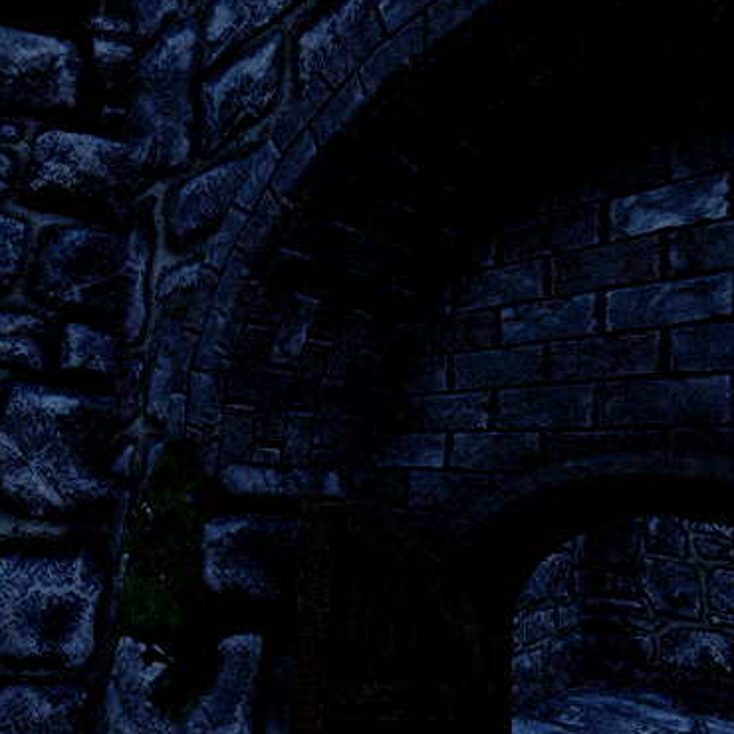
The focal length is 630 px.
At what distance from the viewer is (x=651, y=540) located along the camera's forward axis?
29.1ft

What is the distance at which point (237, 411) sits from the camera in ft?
8.56

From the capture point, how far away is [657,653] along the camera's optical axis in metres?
8.54

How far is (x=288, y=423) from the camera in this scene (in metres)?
2.82

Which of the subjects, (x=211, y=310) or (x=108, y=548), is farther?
(x=108, y=548)

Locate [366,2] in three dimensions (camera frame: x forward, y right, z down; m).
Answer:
(2.34, -0.01, -1.26)

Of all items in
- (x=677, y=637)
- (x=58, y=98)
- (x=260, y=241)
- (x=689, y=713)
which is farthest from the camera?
(x=677, y=637)

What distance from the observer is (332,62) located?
228cm

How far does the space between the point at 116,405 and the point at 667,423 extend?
8.19ft

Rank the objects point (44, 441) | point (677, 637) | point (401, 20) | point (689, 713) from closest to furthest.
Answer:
point (401, 20) → point (44, 441) → point (689, 713) → point (677, 637)

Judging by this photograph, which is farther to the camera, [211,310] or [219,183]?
[219,183]

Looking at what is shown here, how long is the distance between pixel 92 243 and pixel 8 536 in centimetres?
153

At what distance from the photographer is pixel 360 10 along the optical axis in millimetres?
2356

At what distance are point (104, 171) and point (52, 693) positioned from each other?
2600 millimetres

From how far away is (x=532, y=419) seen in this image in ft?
9.03

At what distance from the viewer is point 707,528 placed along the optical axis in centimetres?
844

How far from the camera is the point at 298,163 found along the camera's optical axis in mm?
2322

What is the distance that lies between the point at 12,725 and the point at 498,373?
8.79ft

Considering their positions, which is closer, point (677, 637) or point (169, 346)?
point (169, 346)

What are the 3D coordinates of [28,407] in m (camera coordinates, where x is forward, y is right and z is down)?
(3.04, -1.66, 0.21)

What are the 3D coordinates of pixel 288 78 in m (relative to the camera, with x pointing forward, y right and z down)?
(2.58, -0.31, -1.11)

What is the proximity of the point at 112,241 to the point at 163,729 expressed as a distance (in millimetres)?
2367

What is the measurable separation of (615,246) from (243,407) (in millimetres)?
1652
